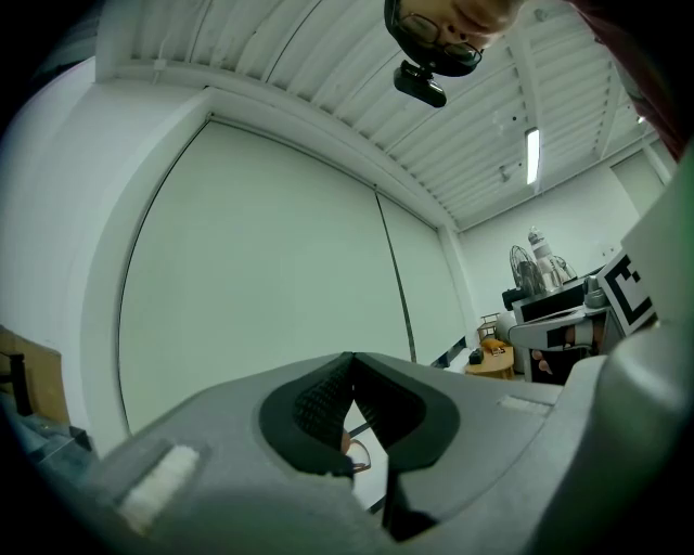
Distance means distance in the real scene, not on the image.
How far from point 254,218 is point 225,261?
28.8 centimetres

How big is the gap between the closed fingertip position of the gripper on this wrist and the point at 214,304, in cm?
71.4

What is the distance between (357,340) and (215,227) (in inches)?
38.46

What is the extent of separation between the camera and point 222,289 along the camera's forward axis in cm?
59.4

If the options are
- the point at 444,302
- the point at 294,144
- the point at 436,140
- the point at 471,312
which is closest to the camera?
the point at 294,144

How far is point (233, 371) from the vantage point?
1.705 feet

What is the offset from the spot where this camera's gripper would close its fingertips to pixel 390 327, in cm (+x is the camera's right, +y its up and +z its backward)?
(31.7, -34.9, -106.1)

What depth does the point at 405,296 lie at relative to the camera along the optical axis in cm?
141.0

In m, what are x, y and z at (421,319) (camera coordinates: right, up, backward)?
(0.714, -0.436, -1.477)

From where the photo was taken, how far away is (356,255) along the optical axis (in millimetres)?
1179

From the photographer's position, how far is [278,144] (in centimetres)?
104.6

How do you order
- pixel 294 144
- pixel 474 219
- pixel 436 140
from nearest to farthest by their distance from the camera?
pixel 294 144 → pixel 436 140 → pixel 474 219

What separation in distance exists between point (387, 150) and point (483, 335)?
9.884 feet

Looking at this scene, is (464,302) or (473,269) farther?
(473,269)

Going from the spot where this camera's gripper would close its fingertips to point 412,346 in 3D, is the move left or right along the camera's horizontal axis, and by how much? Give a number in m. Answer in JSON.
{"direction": "right", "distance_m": 0.542}

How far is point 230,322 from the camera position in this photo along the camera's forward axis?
576mm

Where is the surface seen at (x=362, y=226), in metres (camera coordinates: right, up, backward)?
(0.129, 0.411, -1.353)

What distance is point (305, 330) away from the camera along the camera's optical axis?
0.772 meters

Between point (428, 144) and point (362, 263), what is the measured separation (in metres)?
1.706

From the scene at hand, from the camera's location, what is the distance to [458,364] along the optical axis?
1.692m

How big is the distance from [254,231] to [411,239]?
1.721 meters

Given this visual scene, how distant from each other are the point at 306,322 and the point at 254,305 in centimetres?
26.4

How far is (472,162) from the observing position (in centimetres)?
170.1

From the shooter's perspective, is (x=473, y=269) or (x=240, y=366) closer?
(x=240, y=366)

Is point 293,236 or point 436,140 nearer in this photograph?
point 293,236

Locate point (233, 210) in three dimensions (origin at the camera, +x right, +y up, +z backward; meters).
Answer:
(-0.586, 0.328, -0.714)

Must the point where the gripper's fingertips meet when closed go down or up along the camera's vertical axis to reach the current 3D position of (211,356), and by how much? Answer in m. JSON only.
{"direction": "down", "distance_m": 0.265}
